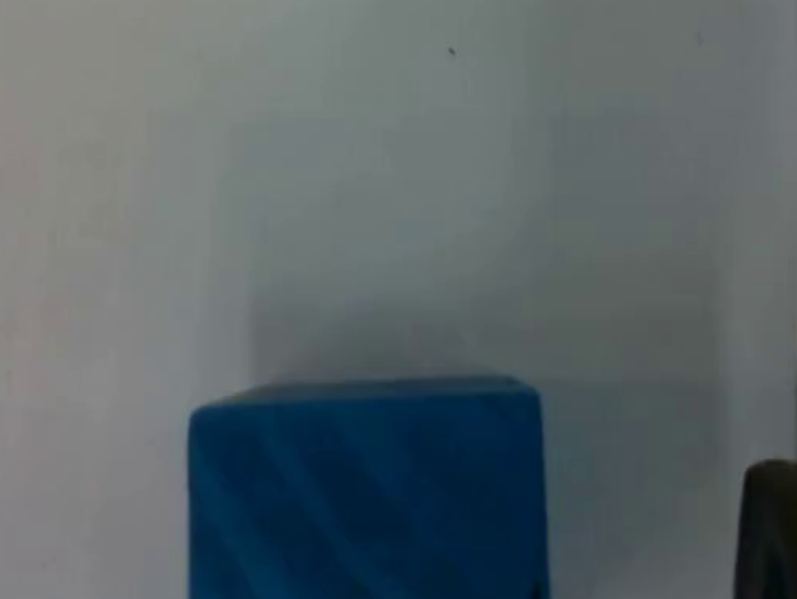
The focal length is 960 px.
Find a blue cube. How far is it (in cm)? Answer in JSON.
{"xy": [374, 500], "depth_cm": 13.7}
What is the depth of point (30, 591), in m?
0.19
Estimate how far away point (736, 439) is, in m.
0.19
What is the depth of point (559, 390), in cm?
19.1
